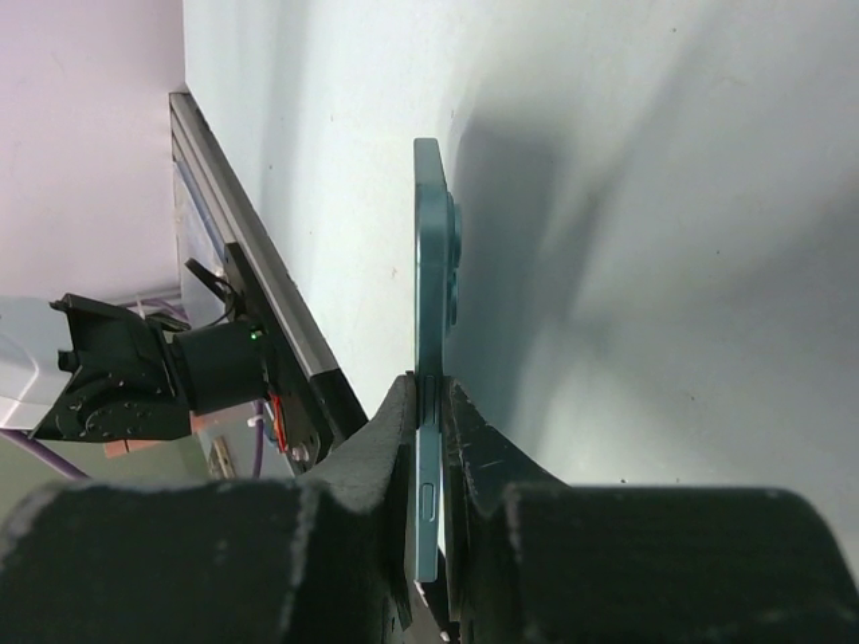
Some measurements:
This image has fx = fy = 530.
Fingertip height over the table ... 41 mm.
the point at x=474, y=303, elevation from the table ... 0 mm.
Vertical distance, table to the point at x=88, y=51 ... 68 mm.
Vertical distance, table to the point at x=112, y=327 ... 105 mm.
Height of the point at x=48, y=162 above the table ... 117 mm.
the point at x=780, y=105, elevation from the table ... 0 mm.
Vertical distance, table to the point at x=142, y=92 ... 28 mm.
